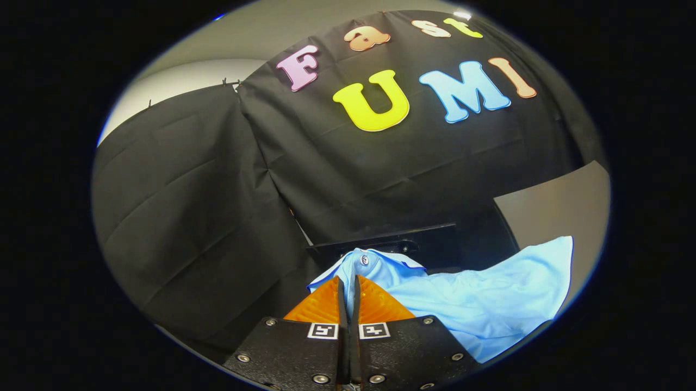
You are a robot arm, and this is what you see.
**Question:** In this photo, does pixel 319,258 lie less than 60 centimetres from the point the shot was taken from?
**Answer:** yes

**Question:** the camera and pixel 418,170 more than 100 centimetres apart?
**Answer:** no

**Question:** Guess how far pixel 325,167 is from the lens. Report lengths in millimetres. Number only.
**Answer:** 833

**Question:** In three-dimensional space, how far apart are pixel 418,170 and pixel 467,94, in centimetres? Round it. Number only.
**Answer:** 50

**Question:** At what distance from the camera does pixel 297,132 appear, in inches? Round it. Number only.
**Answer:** 31

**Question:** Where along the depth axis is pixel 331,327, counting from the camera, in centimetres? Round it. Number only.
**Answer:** 6

